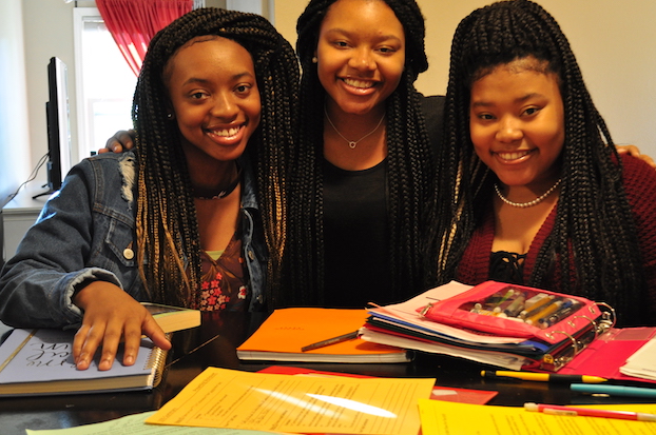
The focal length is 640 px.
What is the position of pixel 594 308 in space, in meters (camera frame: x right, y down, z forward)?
(0.43, 0.15, 1.01)

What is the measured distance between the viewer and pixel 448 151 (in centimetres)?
142

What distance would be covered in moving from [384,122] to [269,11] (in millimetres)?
785

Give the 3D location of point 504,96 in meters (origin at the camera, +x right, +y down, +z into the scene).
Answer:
(0.34, -0.24, 1.23)

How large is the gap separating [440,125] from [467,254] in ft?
1.43

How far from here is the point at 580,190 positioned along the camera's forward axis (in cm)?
124

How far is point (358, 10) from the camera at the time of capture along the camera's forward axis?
1.52 meters

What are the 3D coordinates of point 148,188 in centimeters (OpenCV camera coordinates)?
(-43, -7, 153)

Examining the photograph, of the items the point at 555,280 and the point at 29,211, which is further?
the point at 29,211

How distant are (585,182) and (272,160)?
2.46 feet

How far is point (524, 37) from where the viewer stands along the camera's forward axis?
1236mm

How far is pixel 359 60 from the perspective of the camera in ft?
4.92

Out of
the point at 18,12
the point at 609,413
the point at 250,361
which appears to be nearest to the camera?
the point at 609,413

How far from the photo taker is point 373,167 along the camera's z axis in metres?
1.65

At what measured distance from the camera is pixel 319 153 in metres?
1.66

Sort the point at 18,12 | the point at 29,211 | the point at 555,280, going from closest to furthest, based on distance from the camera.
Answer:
the point at 555,280 → the point at 29,211 → the point at 18,12

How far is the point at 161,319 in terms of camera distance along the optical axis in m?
1.15

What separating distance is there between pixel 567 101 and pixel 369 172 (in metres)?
0.55

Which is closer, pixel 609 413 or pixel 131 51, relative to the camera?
pixel 609 413

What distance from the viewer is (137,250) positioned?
4.82 ft

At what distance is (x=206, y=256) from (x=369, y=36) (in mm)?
656

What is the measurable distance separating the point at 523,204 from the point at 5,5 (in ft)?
16.6

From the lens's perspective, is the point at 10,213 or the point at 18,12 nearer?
the point at 10,213
